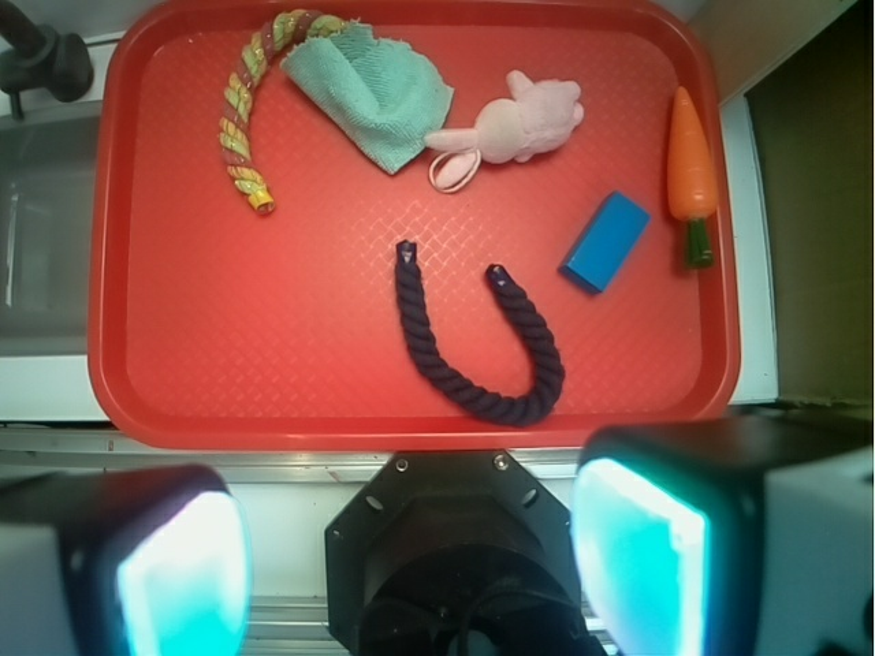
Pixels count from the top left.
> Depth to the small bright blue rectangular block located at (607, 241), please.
27.7 centimeters
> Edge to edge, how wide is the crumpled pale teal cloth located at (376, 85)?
8.3 centimeters
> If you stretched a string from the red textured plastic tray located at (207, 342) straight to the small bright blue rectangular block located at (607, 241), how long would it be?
26.0 centimeters
